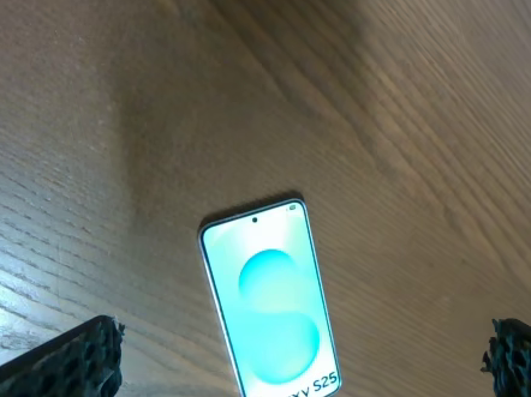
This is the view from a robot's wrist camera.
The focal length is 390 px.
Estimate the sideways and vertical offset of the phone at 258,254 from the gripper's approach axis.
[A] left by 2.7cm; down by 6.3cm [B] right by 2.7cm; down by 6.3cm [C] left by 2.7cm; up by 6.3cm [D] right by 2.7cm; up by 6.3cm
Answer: A
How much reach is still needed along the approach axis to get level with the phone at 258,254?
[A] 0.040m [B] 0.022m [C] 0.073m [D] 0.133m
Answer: D
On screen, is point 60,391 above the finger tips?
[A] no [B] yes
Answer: A
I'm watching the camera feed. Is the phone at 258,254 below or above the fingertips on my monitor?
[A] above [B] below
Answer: A
